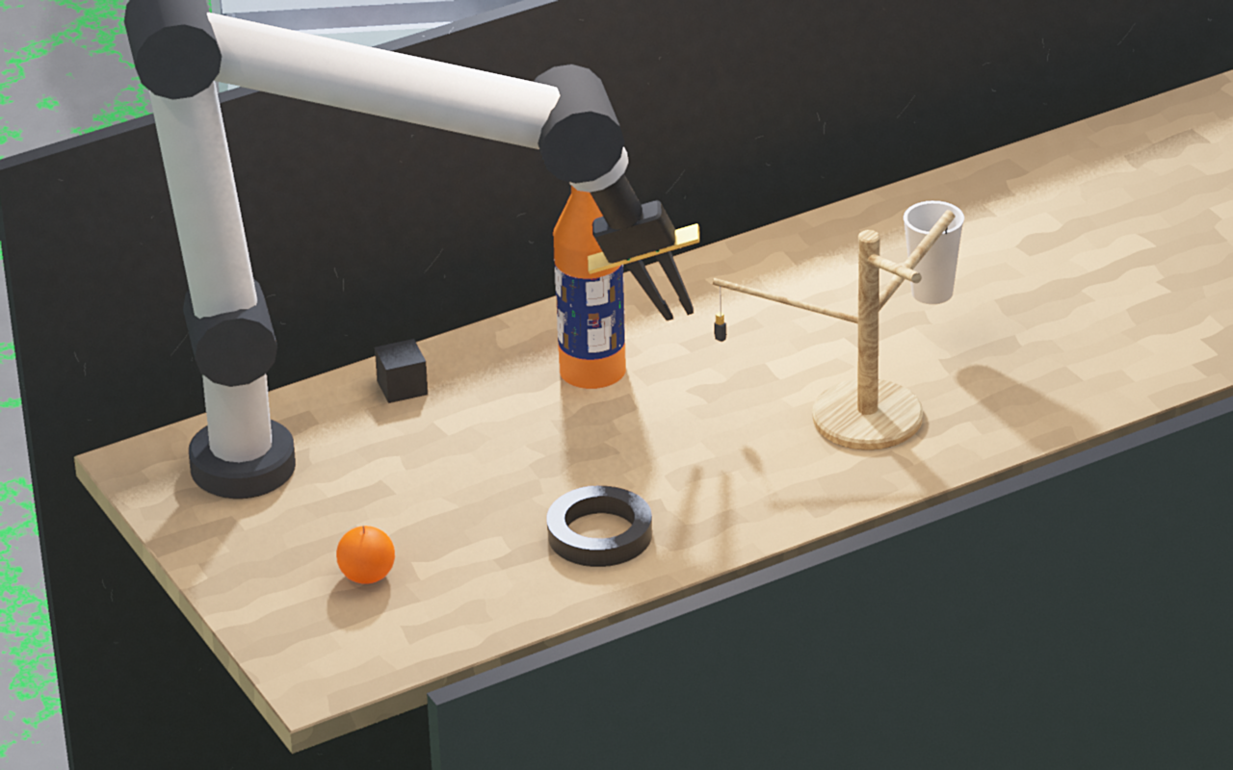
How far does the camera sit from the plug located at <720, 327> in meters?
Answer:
Somewhere near 4.82 m.
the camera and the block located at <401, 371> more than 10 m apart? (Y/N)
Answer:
N
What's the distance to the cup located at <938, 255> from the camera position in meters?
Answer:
It's about 4.86 m away.
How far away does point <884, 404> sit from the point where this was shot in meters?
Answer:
4.86 m, roughly.
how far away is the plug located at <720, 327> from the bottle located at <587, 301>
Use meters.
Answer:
They're about 0.15 m apart.
